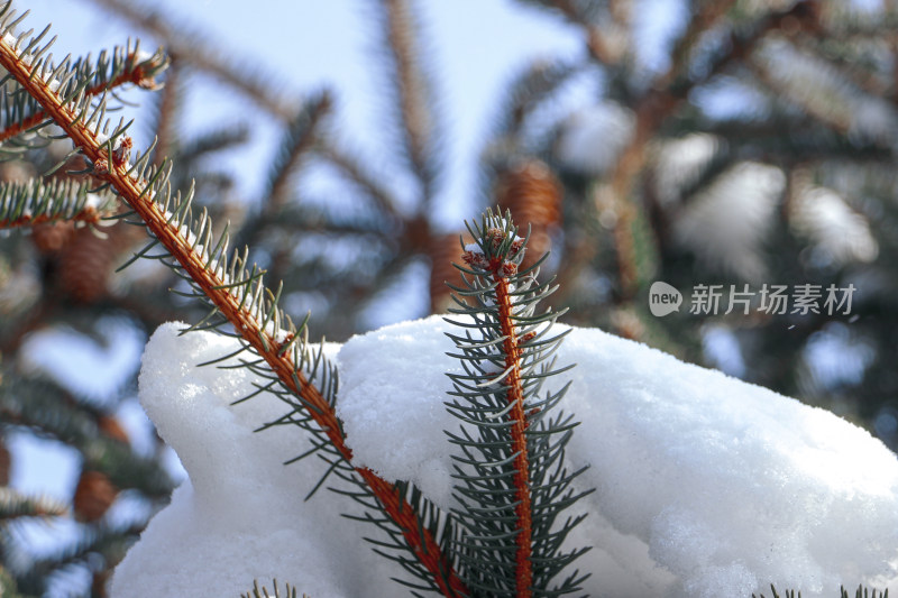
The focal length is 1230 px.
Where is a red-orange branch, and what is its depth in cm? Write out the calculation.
Position in the image: (518, 440)
Edges: (497, 272), (529, 597)
Apparent size = sqrt((529 - 497)^2 + (597 - 272)^2) = 327 px
True size: about 10.7 cm
Distance from the camera = focal length * true size / apparent size = 1230 * 10.7 / 327 = 40.2 cm
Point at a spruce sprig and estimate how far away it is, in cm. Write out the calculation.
Position in the image: (511, 425)
Edges: (497, 213), (521, 594)
Apparent size = sqrt((521 - 497)^2 + (594 - 213)^2) = 382 px
True size: about 12.6 cm
Distance from the camera = focal length * true size / apparent size = 1230 * 12.6 / 382 = 40.6 cm
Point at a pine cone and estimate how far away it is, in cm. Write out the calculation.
Position in the image: (531, 203)
Edges: (522, 161), (541, 256)
Apparent size = sqrt((541 - 522)^2 + (256 - 161)^2) = 97 px
True size: about 5.3 cm
Distance from the camera = focal length * true size / apparent size = 1230 * 5.3 / 97 = 67.2 cm
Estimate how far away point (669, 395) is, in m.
0.428
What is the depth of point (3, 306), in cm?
67.5
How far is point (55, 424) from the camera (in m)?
0.635
